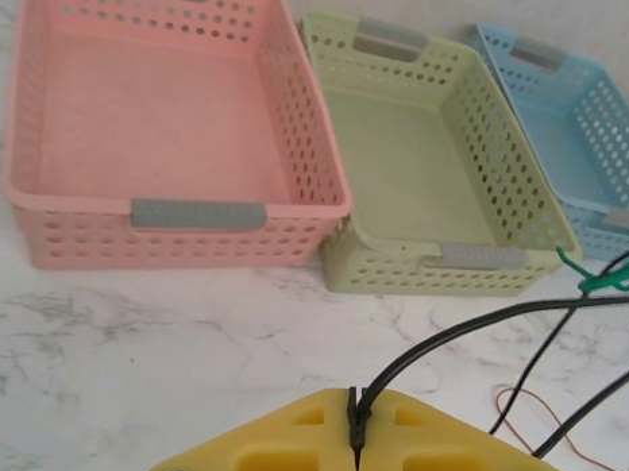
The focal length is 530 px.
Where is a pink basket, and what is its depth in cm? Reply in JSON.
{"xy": [172, 141], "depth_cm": 44.7}
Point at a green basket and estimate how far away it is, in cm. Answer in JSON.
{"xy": [456, 215], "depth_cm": 53.2}
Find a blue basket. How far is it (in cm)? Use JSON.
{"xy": [616, 185], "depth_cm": 65.4}
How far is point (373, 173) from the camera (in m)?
0.52
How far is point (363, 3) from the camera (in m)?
0.60
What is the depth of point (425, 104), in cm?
62.2
